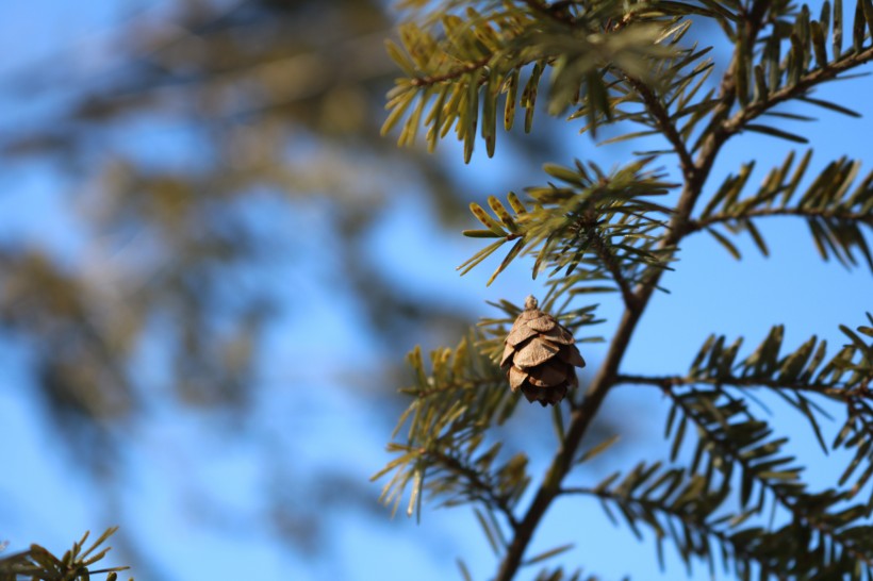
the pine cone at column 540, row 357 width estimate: 0.013 metres
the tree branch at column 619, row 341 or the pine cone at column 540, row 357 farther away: the tree branch
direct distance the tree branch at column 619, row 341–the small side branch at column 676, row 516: 0.040 metres
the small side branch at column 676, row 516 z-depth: 0.243 metres
